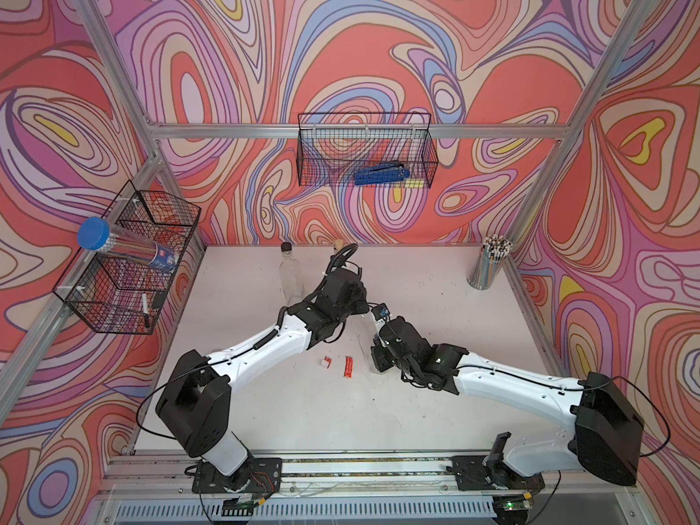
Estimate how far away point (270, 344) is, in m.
0.521
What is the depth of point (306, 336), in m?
0.570
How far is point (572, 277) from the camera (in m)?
0.926
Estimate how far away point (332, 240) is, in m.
1.259
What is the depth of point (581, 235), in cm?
89.3
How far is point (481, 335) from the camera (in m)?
0.988
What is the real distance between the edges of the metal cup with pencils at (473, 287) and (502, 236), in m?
0.196
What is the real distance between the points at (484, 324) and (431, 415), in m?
0.353
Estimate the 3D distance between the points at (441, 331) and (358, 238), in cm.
48.1
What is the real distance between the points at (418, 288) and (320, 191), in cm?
47.3
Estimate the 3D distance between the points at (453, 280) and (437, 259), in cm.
15.4
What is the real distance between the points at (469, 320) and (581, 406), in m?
0.596
